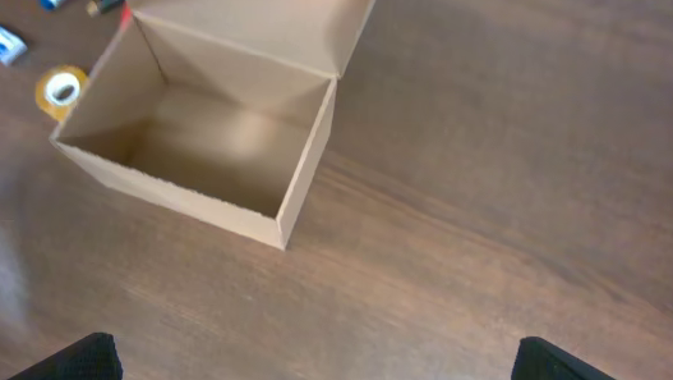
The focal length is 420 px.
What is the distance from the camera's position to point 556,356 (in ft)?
0.268

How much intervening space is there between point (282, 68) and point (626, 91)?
39.6cm

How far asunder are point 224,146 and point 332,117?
0.119m

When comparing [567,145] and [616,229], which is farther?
[567,145]

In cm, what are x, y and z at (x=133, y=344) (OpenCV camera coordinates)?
(-18.4, 14.0, 36.2)

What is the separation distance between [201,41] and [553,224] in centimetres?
38.1

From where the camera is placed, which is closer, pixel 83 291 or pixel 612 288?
pixel 83 291

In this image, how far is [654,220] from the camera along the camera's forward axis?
0.435 meters

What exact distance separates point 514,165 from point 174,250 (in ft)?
1.171

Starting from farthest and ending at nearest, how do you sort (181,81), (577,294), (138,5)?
(181,81)
(577,294)
(138,5)

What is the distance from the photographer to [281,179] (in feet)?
1.385

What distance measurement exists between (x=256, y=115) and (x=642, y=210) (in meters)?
0.415

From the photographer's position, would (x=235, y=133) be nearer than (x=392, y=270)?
No

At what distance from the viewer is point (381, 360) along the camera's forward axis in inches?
14.69

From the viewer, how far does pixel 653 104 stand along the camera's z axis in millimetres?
481

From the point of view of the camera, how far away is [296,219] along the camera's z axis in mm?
405

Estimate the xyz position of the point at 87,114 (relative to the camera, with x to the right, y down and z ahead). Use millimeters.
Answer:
(-208, -63, 336)

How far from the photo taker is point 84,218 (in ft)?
1.299

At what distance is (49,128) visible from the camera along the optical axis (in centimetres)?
42.3

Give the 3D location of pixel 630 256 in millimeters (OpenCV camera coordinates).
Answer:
(292, 66, 420)

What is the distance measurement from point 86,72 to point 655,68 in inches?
25.54

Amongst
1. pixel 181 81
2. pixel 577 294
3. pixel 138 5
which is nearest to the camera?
pixel 138 5

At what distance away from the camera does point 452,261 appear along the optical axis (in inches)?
16.01
